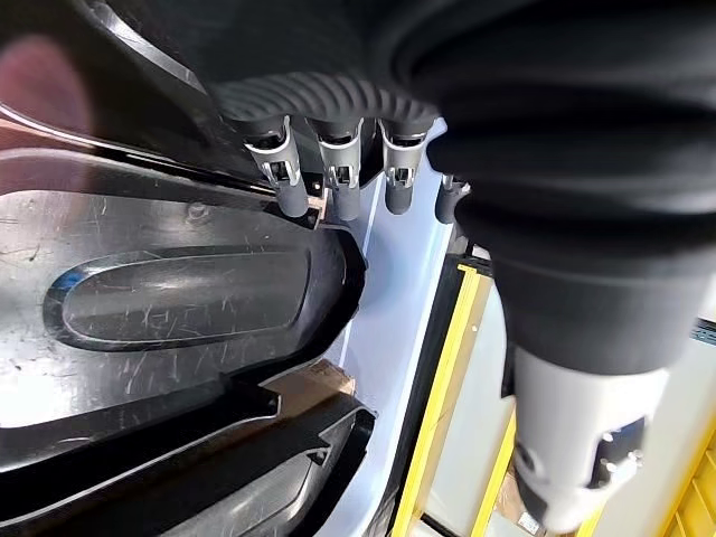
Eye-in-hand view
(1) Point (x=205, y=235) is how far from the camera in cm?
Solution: 24.6 centimetres
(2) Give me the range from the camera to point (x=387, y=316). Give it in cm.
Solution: 42.6 centimetres
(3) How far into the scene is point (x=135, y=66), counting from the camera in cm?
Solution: 19.6 centimetres
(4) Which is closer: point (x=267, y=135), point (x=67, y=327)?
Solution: Point (x=267, y=135)
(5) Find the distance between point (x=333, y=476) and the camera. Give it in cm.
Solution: 34.2 centimetres
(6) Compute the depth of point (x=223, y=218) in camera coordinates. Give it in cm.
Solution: 25.6 centimetres
